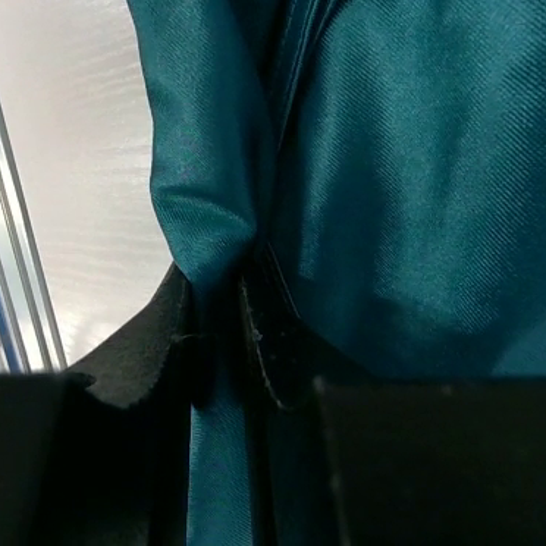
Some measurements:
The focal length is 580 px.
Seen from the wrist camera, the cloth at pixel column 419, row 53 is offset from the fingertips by 1.5 inches to the right.
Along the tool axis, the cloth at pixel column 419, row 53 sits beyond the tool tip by 0.2 inches.
